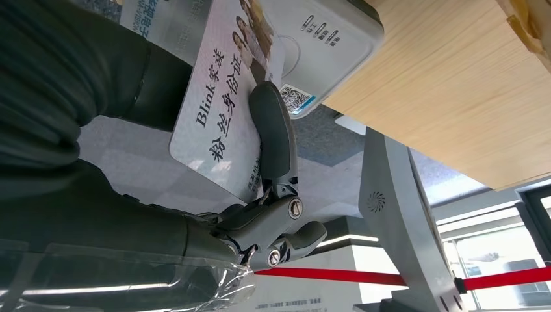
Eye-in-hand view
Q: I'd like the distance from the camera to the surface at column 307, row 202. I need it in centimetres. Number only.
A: 279.8
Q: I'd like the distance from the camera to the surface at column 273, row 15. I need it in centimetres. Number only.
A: 13.1
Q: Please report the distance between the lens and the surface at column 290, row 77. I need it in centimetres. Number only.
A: 16.4
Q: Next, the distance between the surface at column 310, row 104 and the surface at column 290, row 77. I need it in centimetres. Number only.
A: 3.0
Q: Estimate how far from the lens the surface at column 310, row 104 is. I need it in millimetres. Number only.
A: 187
